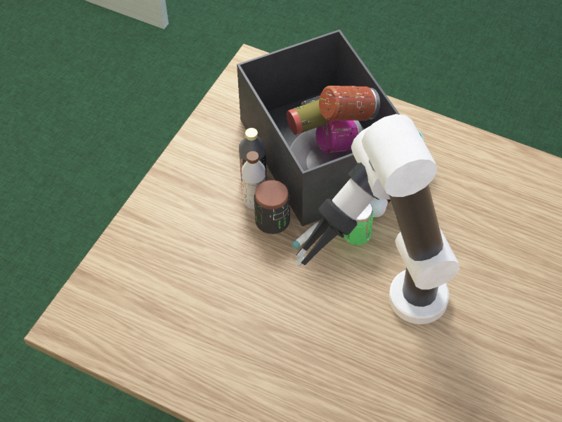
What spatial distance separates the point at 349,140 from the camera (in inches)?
102.02

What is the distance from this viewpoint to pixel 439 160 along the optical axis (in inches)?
104.51

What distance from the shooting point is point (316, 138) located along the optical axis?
8.626 feet

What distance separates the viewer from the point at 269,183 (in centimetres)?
246.4

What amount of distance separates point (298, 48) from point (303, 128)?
0.241 m

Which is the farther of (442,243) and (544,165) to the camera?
(544,165)

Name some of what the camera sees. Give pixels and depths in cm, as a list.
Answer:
- bottle [251,177]: 246.1 cm

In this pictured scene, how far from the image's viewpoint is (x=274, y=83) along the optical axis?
2.682m

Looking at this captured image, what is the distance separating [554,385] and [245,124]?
106.4cm

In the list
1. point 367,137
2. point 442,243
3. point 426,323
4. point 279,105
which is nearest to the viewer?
point 367,137

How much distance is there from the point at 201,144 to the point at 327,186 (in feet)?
1.427

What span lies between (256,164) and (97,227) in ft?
4.196

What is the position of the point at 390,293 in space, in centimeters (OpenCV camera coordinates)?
(26.5, 19.9, 237.4)

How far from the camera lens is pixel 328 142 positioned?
258.5 cm

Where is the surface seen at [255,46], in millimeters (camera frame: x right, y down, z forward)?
(-106, -683, 4093)

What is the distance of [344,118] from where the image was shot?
2475 mm

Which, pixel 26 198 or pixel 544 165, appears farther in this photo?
pixel 26 198

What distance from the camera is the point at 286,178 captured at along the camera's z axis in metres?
2.507
